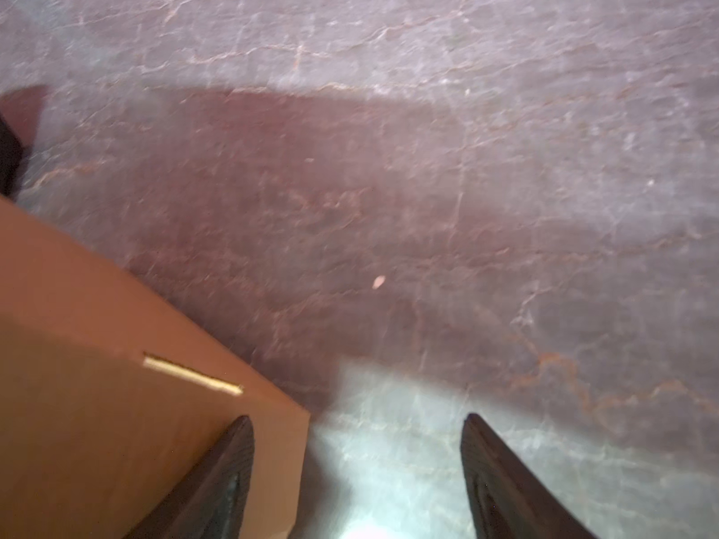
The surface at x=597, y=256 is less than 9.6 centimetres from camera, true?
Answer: No.
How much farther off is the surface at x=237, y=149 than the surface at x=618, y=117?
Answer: Around 6 centimetres.
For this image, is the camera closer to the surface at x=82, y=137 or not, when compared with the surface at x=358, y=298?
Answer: No.
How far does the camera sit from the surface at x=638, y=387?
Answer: Around 14 centimetres.
